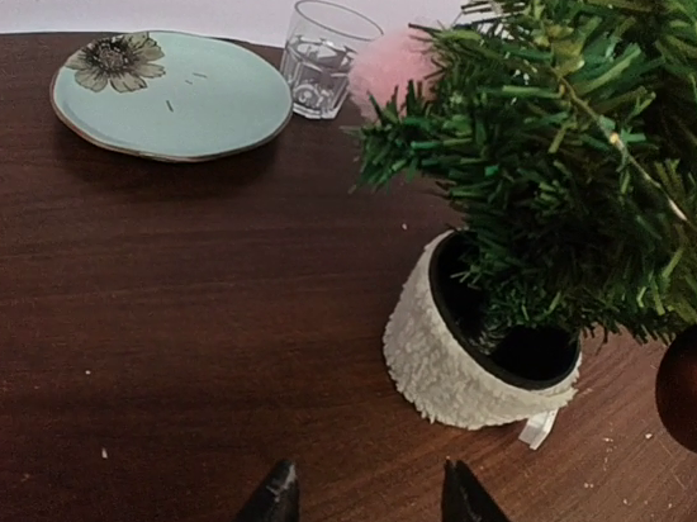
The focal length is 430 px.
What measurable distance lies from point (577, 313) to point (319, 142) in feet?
0.85

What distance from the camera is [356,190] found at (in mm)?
329

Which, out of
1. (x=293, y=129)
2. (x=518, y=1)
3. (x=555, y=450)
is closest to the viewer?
(x=518, y=1)

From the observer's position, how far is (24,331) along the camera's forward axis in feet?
0.55

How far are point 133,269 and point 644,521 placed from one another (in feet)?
1.25

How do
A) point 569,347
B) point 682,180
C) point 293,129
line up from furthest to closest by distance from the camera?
point 293,129
point 569,347
point 682,180

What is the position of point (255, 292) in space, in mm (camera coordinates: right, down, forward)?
(-52, 17, 236)

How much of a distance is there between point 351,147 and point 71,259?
0.25 metres

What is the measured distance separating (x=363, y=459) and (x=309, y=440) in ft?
0.09

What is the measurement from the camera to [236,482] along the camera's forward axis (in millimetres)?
167

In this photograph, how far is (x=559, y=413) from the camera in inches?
10.12

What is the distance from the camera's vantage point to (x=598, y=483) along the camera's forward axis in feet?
0.75

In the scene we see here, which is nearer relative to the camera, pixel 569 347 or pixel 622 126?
pixel 622 126

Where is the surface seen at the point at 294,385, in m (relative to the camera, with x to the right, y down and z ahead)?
(-0.027, 0.063, 0.208)

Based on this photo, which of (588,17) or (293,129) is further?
(293,129)

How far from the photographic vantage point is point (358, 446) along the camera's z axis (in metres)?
0.20

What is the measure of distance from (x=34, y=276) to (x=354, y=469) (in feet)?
0.63

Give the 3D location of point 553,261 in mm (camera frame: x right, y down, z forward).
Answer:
(75, 0, 145)

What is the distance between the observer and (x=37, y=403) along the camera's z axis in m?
0.15

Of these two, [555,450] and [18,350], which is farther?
[555,450]

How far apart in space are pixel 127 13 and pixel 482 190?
0.46m

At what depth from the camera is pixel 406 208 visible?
0.34 metres

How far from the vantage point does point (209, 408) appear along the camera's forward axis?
185mm
